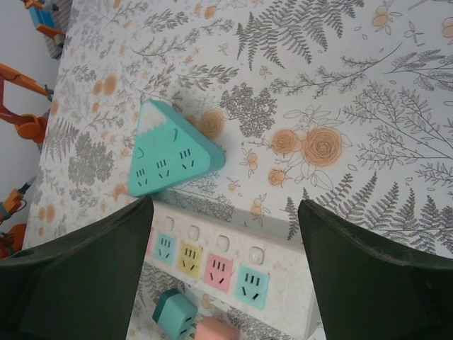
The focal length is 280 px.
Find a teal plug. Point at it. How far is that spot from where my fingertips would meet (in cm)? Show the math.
Where the fingertips would meet: at (224, 204), depth ≈ 14.9 cm
Teal plug: at (175, 312), depth ≈ 33.1 cm
Ahead = object depth - fingertip depth = 33.1 - 14.9 = 18.2 cm
Right of the fingertips ≈ -6.1 cm
Down from the fingertips ≈ 15.2 cm
Straight-line distance = √(ahead² + right² + down²) = √(18.2² + (-6.1)² + 15.2²) = 24.5 cm
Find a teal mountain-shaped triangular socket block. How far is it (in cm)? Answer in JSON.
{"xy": [172, 154], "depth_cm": 34.8}
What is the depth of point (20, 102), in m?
0.656
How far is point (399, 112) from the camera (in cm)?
24.5
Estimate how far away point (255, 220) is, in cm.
31.3
